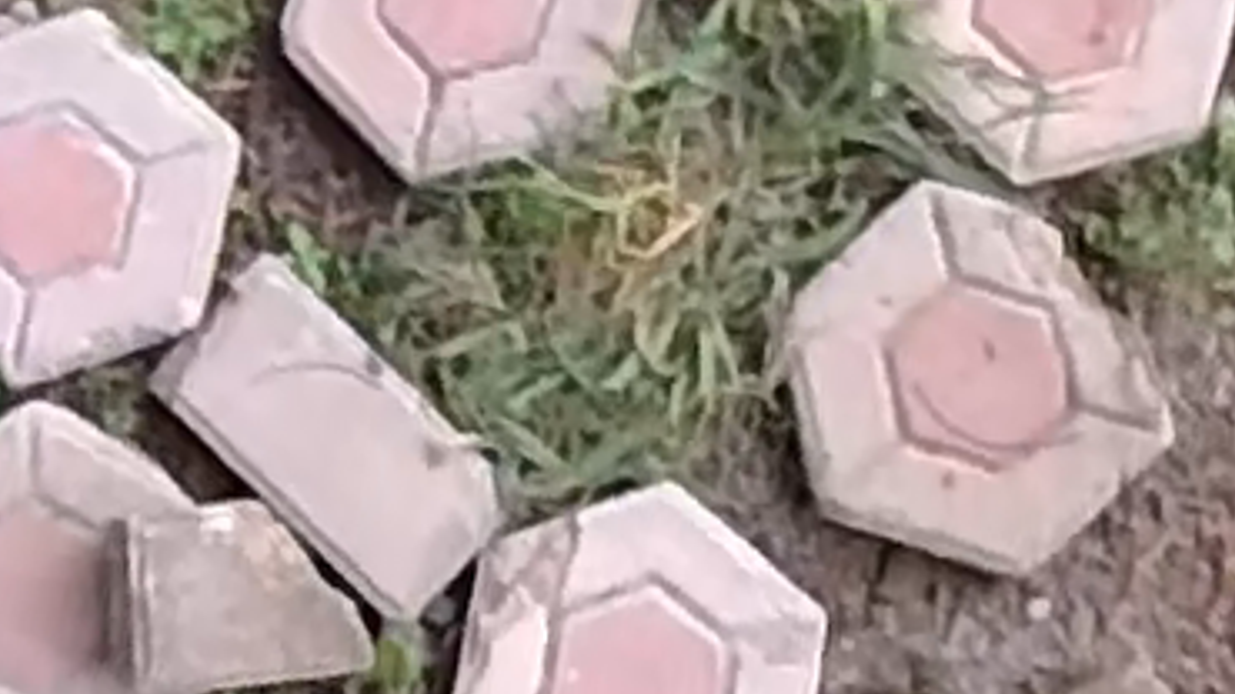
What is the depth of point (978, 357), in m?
1.152
